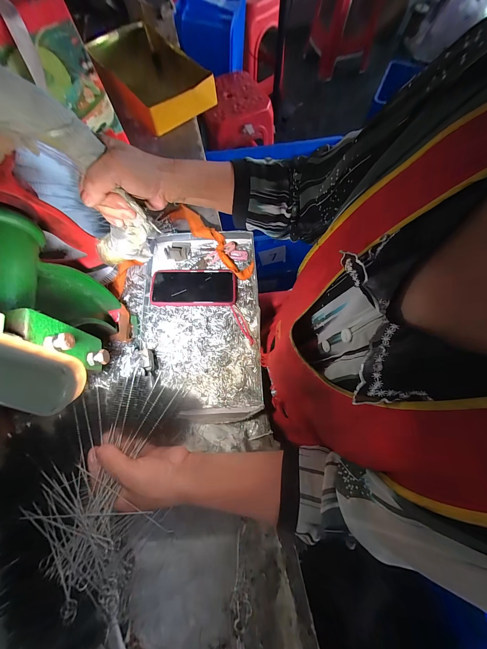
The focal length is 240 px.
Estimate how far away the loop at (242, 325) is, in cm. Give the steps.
Edges: (233, 305), (253, 345)
Physical size ≈ 8.5 cm
Size in the image = √((253 − 233)² + (345 − 305)²) = 45 px
Distance from the camera = focal length × physical size / size in the image = 240 × 8.5 / 45 = 45.3 cm
